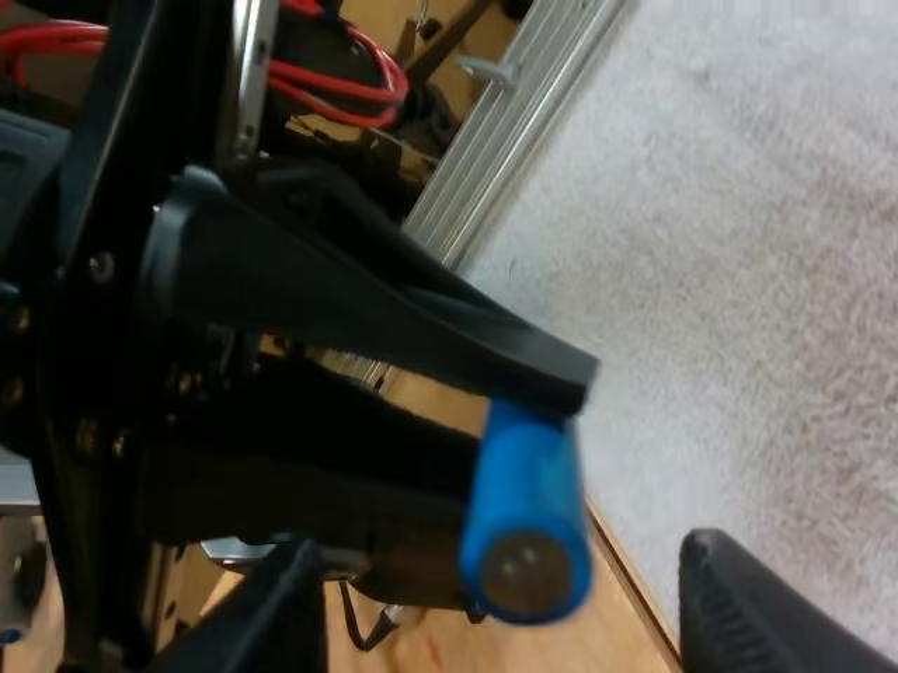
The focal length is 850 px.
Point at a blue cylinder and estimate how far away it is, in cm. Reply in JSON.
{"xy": [525, 561], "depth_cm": 12.0}
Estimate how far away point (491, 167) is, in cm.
59.0
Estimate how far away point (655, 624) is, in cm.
39.0
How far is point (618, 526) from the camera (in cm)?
42.3
